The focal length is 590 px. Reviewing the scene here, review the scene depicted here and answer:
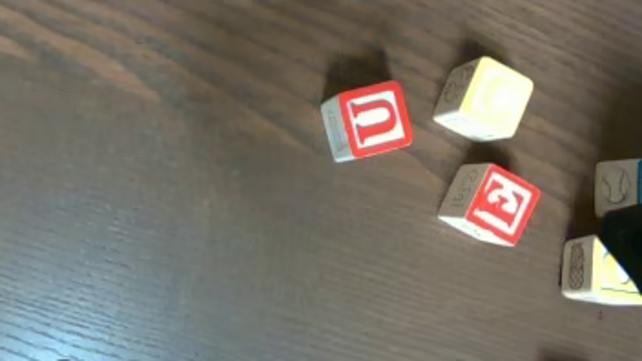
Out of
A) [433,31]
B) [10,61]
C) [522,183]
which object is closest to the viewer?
[10,61]

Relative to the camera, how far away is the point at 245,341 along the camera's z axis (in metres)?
0.284

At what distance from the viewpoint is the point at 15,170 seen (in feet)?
0.847

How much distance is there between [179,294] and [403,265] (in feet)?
0.370

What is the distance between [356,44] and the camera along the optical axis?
0.301 m

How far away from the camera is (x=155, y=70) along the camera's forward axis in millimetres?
276

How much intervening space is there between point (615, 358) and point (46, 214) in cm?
30.4

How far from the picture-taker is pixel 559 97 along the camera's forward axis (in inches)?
12.96

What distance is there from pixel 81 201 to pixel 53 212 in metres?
0.013

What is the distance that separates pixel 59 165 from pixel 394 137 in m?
0.155

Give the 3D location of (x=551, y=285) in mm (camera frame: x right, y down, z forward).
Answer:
(120, 55, 326)

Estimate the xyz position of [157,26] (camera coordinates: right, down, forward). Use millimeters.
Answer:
(-78, -74, 277)

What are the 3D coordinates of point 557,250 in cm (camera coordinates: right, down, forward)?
(12.3, 3.7, 32.7)

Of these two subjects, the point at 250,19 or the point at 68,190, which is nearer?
the point at 68,190

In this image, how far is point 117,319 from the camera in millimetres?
268

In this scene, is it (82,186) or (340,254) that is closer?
(82,186)

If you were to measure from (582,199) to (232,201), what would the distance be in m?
0.188

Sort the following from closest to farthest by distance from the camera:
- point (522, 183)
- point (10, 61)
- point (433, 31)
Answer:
1. point (10, 61)
2. point (522, 183)
3. point (433, 31)

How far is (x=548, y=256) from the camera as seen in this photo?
0.326 meters

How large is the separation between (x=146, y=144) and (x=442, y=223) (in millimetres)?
153

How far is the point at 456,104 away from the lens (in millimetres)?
288

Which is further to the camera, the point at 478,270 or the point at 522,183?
the point at 478,270

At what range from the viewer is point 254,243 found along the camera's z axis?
286 mm
